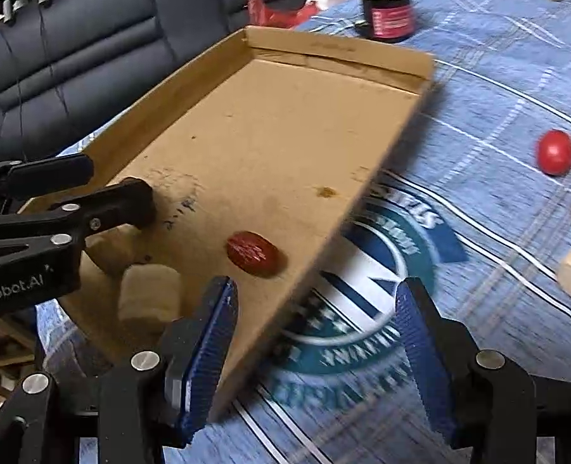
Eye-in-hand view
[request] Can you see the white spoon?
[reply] No.
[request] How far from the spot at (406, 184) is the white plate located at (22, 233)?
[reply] White plate not visible.
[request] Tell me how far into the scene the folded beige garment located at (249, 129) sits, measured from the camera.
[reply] Folded beige garment not found.
